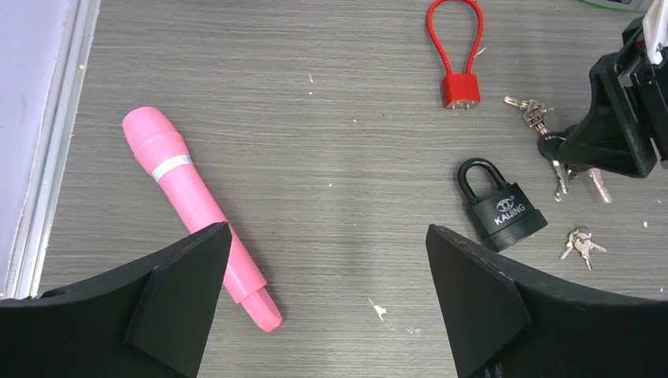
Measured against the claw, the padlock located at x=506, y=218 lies right.
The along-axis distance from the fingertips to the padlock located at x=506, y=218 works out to 3.7 in.
